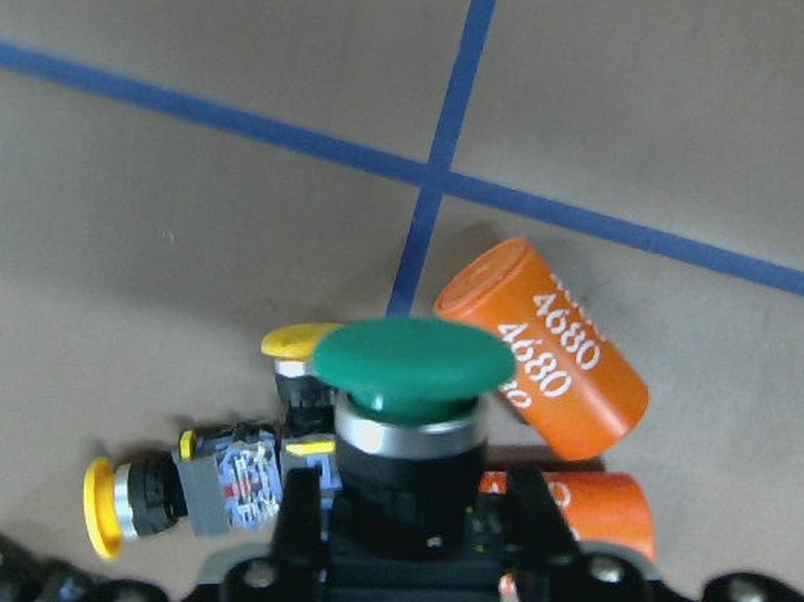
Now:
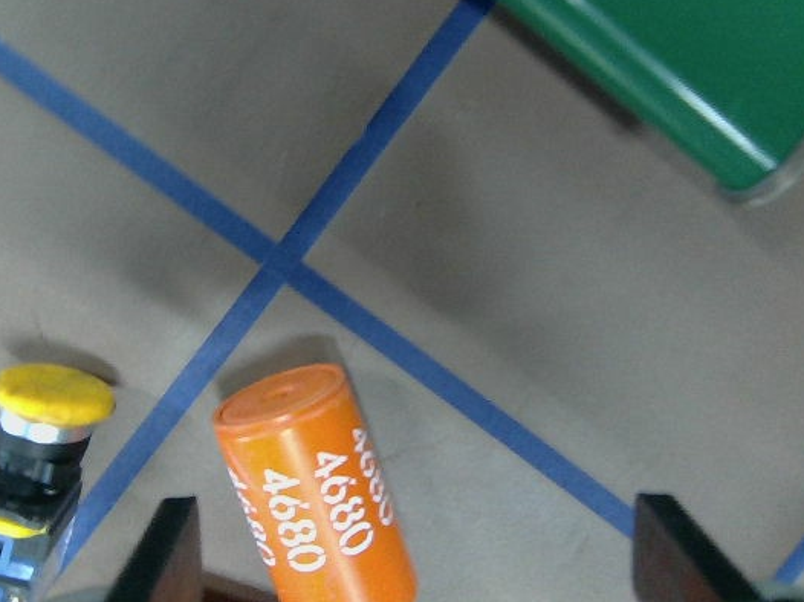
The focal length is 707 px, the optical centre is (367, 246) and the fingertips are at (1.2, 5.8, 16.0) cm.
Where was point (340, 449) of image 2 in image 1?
[548, 290]
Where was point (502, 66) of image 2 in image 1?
out of view
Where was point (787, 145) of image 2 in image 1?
out of view
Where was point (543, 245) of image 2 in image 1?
[637, 80]
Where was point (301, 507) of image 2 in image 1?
[537, 344]
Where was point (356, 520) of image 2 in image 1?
[582, 340]
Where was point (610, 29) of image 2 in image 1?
out of view
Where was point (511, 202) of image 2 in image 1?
[598, 55]
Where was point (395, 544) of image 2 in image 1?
[616, 355]
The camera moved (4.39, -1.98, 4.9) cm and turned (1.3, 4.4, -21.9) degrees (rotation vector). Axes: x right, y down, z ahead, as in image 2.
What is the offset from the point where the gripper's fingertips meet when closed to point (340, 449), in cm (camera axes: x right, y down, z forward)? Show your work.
Match in image 1: (548, 290)
Lens distortion: small
Without the rotation = (548, 290) rotated by (-1.3, -4.4, 21.9) degrees = (461, 358)
Disparity in x = 461 − 340 = 121 px
Pixels from centre = 461 − 367 = 94 px
Depth = (focal length × move right − pixels from centre × move ahead) ÷ disparity = (707 × 4.39 − 94 × 4.9) ÷ 121 = (3103.73 − 460.6) ÷ 121 = 2643.13 ÷ 121 = 21.8 cm
Right of the camera = (x − centre x) × depth ÷ focal length = (340 − 367) × 21.8 ÷ 707 = -0.8 cm
Down from the camera = (y − centre y) × depth ÷ focal length = (449 − 246) × 21.8 ÷ 707 = 6.3 cm
Offset = (right, down, depth) − fingertips = (-0.8, 6.3, 21.8) − (1.2, 5.8, 16.0) = (-2.0, 0.5, 5.8) cm
Is that point where the fingertips would close? no
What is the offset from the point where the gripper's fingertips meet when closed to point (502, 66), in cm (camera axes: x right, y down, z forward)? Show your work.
Match in image 1: out of view, so can't triangulate
Estimated depth ≈ 24.6 cm
Right of the camera = (x − centre x) × depth ÷ focal length = (502 − 367) × 24.6 ÷ 707 = 4.7 cm
Down from the camera = (y − centre y) × depth ÷ focal length = (66 − 246) × 24.6 ÷ 707 = -6.3 cm
Offset = (right, down, depth) − fingertips = (4.7, -6.3, 24.6) − (1.2, 5.8, 16.0) = (3.5, -12.1, 8.6) cm
Is that point where the fingertips would close? no
